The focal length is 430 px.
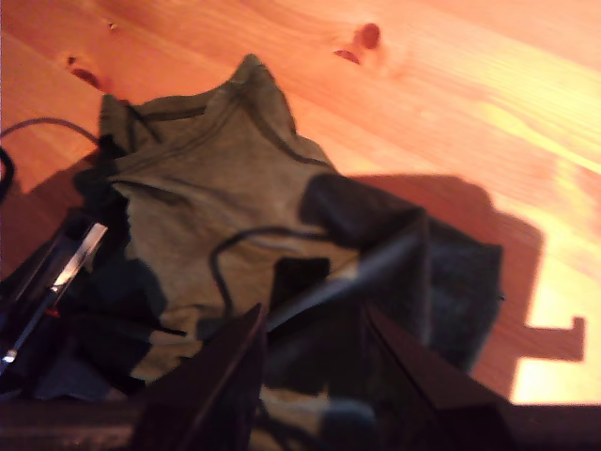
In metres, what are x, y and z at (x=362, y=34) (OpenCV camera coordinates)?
(0.033, -0.114, 0.255)

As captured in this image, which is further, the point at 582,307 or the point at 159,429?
the point at 582,307

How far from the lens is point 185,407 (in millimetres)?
72

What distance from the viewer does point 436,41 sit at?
0.242m

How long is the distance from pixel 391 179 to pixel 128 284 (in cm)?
16.9

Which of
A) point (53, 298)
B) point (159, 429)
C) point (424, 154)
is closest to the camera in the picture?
point (159, 429)

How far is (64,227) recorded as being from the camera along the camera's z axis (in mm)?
213

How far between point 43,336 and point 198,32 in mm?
209

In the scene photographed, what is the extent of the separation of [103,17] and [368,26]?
199 millimetres

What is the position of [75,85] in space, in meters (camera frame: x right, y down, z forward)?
(-0.168, -0.102, 0.313)

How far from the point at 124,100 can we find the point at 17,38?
127 mm

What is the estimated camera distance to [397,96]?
0.797 ft

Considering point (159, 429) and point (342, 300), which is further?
point (342, 300)

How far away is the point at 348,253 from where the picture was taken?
230 millimetres

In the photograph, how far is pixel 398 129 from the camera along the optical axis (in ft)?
0.787

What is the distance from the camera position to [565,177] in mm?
212

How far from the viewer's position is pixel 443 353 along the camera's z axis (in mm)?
209

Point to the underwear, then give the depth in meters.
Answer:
(208, 197), 0.254 meters
